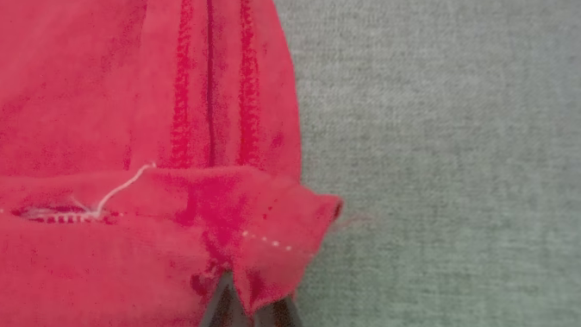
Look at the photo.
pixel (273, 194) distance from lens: 0.10 m
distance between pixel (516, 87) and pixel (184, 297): 0.11 m
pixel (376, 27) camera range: 0.14 m
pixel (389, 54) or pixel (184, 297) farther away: Pixel (389, 54)
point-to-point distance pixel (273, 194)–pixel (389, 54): 0.07 m
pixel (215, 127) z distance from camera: 0.12 m
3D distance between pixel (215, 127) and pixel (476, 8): 0.09 m
